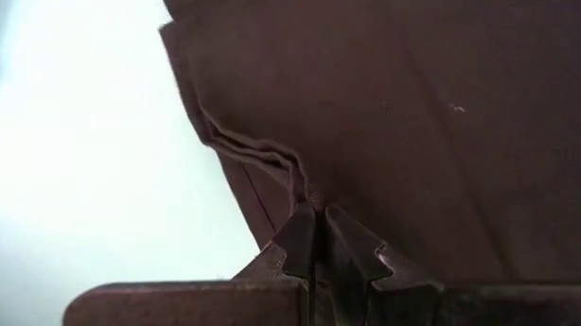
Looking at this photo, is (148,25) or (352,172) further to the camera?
(148,25)

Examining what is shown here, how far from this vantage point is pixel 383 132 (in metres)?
0.15

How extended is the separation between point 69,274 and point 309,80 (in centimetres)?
21.9

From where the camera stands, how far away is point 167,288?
0.116 ft

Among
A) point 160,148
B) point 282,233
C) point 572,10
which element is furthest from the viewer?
point 160,148

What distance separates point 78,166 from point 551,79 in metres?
0.29

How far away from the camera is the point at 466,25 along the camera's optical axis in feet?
0.49

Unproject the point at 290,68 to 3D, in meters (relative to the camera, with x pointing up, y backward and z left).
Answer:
(0.050, -0.162, 0.000)

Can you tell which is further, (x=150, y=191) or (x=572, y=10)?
(x=150, y=191)

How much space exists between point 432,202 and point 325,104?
71 mm

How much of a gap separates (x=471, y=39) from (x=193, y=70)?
143 millimetres

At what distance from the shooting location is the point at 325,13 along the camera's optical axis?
6.34 inches

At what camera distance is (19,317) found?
23.2 cm

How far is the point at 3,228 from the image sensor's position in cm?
24.2

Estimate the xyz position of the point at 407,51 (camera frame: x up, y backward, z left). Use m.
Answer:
(0.056, -0.154, -0.059)

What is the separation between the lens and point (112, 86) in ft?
0.71

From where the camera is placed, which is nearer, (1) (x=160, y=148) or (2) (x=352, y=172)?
(2) (x=352, y=172)

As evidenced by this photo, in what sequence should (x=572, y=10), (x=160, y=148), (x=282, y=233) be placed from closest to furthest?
1. (x=282, y=233)
2. (x=572, y=10)
3. (x=160, y=148)

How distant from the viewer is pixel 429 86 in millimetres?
151

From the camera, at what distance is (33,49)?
0.795ft

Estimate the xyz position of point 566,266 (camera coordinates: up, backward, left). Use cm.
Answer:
(-4.6, -13.2, -12.1)

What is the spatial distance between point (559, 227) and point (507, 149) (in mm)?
40

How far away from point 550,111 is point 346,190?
0.10 m
